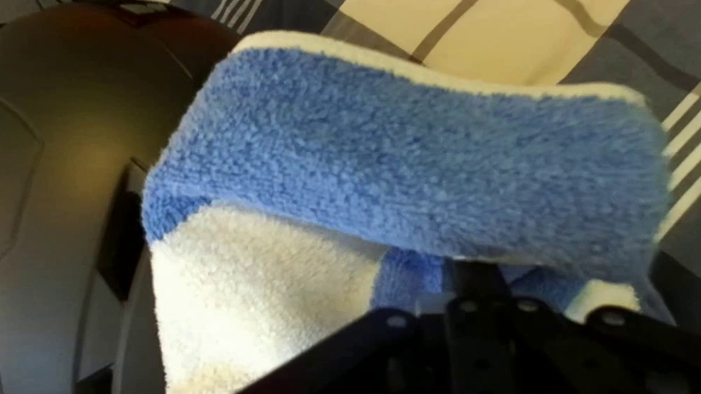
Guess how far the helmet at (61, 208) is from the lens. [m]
0.214
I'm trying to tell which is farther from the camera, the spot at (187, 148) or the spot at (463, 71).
spot at (463, 71)
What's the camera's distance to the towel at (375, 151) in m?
0.151
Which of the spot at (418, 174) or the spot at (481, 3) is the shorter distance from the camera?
spot at (418, 174)
